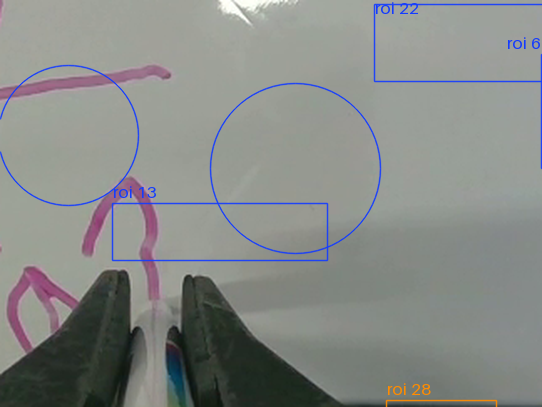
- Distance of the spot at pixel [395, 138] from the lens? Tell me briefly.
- Its depth is about 17.0 centimeters.
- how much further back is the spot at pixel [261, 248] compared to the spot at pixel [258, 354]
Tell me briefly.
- About 7.7 centimeters.
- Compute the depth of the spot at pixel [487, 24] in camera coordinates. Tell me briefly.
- Maybe 16.5 centimeters.
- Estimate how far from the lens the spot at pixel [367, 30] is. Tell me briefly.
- Maybe 16.6 centimeters.
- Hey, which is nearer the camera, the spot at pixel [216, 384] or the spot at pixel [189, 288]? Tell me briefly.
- Going with the spot at pixel [216, 384].
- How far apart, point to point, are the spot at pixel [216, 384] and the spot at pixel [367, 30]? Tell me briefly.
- 10.3 centimeters
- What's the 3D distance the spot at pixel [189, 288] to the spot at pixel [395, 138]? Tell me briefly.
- Just about 6.5 centimeters.
